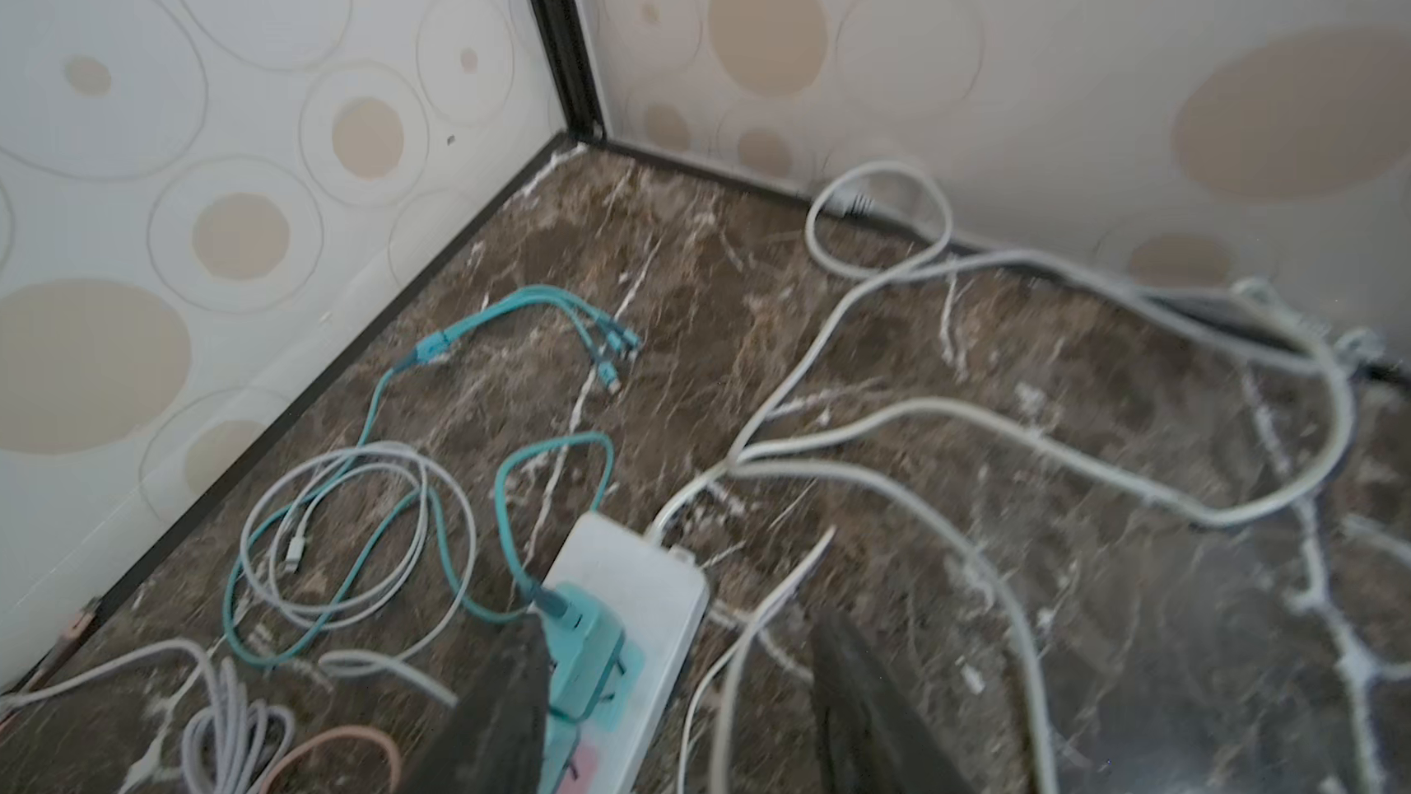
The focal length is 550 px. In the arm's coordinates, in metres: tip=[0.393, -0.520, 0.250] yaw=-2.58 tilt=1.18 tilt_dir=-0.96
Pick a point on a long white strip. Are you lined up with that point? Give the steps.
Long white strip: at (640, 599)
Where the gripper would land if it went straight down: (735, 767)
Gap right in the image ≈ -0.041 m
Gap up in the image ≈ 0.062 m
Image right, in the arm's axes = (cos(yaw), sin(yaw)) = (cos(-2.58), sin(-2.58)) = (-0.846, -0.533)
Image up, in the arm's axes = (-sin(yaw), cos(yaw)) = (0.533, -0.846)
Move = gap right × image right + gap up × image up = -0.041 × (-0.846, -0.533) + 0.062 × (0.533, -0.846) = (0.068, -0.031) m
New position = tip + move = (0.393, -0.520) + (0.068, -0.031) = (0.461, -0.551) m
Distance to move = √(0.068² + (-0.031)²) = 0.075 m
Lined up (within 0.02 m)? 0.075 ≥ 0.02, so no
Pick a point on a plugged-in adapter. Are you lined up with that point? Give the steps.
Plugged-in adapter: at (585, 632)
Where the gripper would land if it went straight down: (735, 767)
Gap right in the image ≈ -0.056 m
Gap up in the image ≈ 0.039 m
Image right, in the arm's axes = (cos(yaw), sin(yaw)) = (cos(-2.58), sin(-2.58)) = (-0.846, -0.533)
Image up, in the arm's axes = (-sin(yaw), cos(yaw)) = (0.533, -0.846)
Move = gap right × image right + gap up × image up = -0.056 × (-0.846, -0.533) + 0.039 × (0.533, -0.846) = (0.068, -0.003) m
New position = tip + move = (0.393, -0.520) + (0.068, -0.003) = (0.461, -0.523) m
Distance to move = √(0.068² + (-0.003)²) = 0.068 m
Lined up (within 0.02 m)? 0.068 ≥ 0.02, so no
